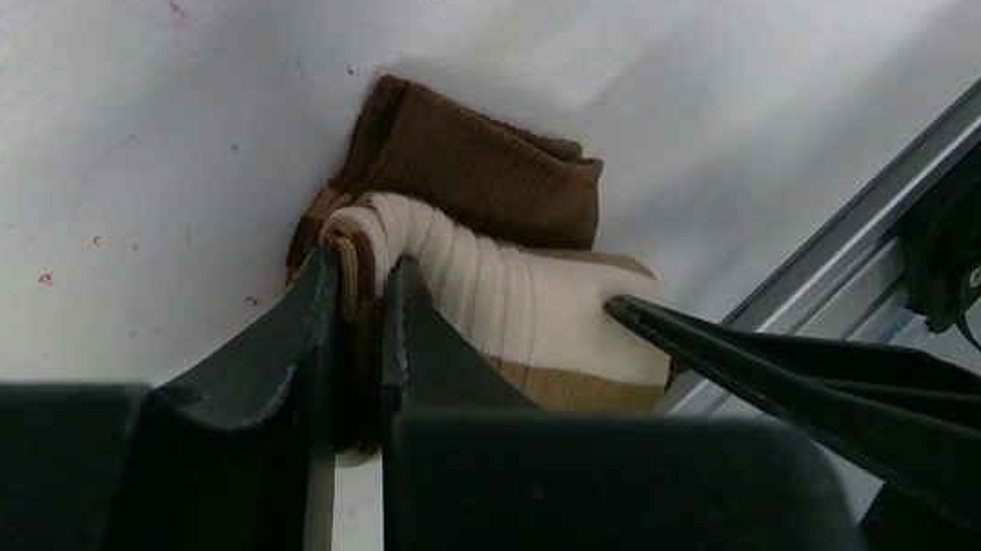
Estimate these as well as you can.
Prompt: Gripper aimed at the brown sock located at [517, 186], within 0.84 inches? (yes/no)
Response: No.

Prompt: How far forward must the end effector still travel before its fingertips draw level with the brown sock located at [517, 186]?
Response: 1.0 inches.

